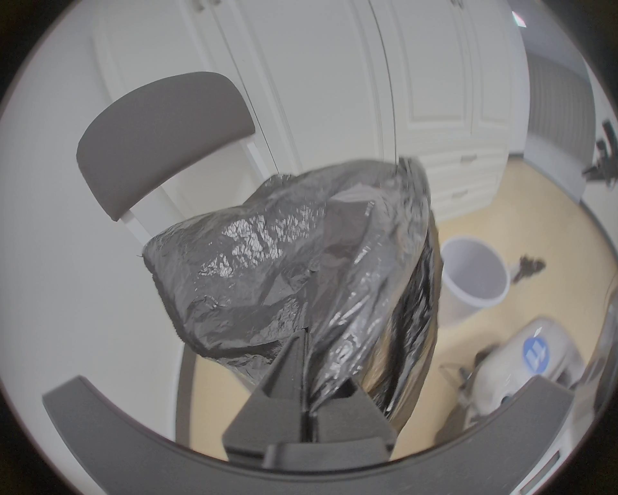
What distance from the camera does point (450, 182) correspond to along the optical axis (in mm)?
579

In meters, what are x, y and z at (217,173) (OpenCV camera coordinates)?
(-0.283, -0.231, 0.455)

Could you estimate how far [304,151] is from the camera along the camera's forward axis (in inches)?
18.11

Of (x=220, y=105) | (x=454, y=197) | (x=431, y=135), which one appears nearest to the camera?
(x=220, y=105)

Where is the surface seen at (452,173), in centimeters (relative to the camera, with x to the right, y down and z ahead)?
(63.4, -32.6, 54.7)

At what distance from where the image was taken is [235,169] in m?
0.456

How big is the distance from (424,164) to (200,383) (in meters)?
1.270

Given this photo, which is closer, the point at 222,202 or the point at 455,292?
the point at 455,292

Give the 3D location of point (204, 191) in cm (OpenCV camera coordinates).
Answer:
(-34.5, -18.9, 48.7)

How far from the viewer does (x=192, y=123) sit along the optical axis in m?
0.247

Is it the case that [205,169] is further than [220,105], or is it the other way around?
[205,169]

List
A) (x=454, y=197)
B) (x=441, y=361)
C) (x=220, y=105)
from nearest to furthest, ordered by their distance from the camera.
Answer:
(x=220, y=105) < (x=441, y=361) < (x=454, y=197)

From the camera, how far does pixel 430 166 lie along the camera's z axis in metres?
0.525

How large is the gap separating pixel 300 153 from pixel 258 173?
143 millimetres

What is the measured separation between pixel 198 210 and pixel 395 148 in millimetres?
725

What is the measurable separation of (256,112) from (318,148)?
20.6cm

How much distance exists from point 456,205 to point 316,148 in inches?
31.03

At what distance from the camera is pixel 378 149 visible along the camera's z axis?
0.474 m

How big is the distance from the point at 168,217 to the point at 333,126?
0.627 m

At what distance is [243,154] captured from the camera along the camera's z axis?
42.3cm

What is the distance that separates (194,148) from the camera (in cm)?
26.6

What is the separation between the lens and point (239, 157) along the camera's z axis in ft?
1.409

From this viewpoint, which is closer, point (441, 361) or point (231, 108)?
point (231, 108)
